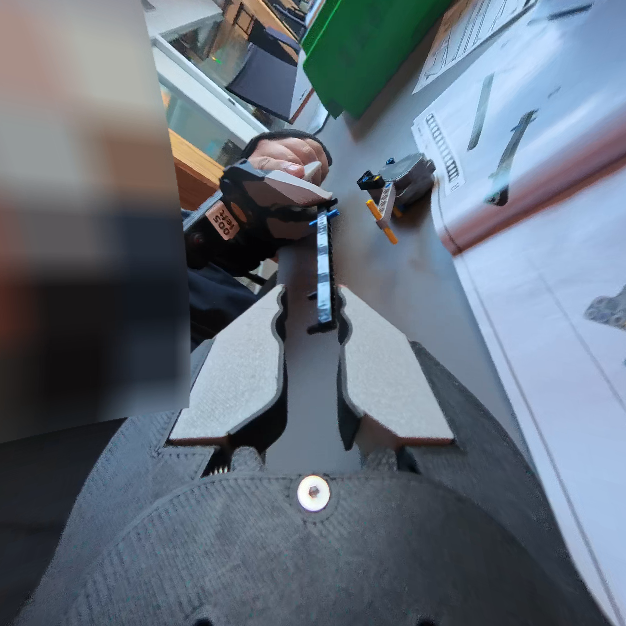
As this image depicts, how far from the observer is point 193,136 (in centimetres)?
414.9

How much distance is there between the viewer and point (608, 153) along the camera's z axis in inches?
4.55

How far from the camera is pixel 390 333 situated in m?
0.098

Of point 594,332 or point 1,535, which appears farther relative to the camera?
point 1,535

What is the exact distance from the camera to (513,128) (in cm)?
16.2

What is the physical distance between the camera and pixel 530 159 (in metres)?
0.134

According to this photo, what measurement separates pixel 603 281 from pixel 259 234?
0.923ft

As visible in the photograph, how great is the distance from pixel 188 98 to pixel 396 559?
17.175 ft

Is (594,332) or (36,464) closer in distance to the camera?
(594,332)

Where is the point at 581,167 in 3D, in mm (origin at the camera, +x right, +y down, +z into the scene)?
(123, -67, 121)

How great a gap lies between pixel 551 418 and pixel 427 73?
351mm

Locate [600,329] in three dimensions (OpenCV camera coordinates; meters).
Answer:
(0.111, 0.006, 0.102)

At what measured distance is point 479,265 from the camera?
149 mm

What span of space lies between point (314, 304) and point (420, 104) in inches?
9.16

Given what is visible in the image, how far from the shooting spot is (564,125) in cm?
12.8

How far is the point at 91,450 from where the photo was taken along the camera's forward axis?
244 millimetres

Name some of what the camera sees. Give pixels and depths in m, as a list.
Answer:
- small grey assembly (403,179): 0.199 m
- open instruction booklet (528,237): 0.135 m
- grey table (389,288): 0.201 m
- yellow axle (389,231): 0.190 m
- green bin (365,51): 0.331 m
- beam (325,264): 0.159 m

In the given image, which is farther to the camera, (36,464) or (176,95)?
(176,95)
